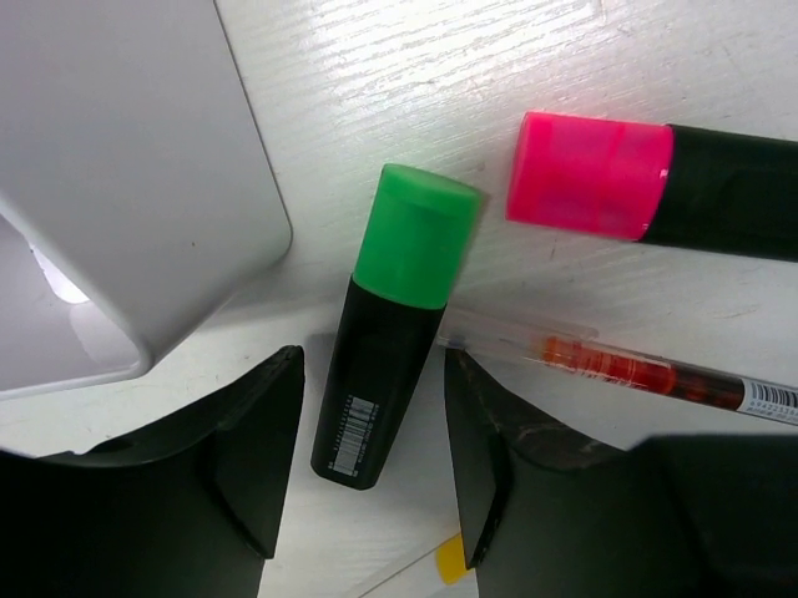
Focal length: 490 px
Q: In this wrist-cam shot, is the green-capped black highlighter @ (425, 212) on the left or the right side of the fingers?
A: Right.
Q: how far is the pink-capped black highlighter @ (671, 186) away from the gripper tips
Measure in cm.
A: 9.0cm.
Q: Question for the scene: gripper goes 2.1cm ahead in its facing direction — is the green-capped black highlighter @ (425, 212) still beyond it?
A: No.
